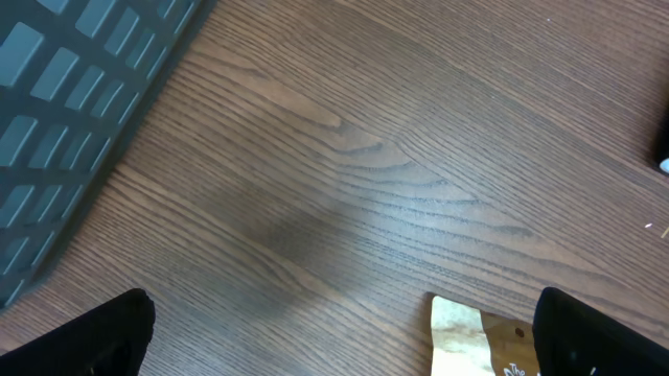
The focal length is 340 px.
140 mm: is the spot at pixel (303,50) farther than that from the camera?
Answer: yes
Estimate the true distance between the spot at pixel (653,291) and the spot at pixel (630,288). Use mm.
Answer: 20
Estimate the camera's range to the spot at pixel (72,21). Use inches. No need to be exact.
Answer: 6
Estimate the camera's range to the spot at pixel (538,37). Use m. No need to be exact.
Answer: 0.30
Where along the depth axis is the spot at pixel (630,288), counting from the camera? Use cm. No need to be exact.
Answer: 29
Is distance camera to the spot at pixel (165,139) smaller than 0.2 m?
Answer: no
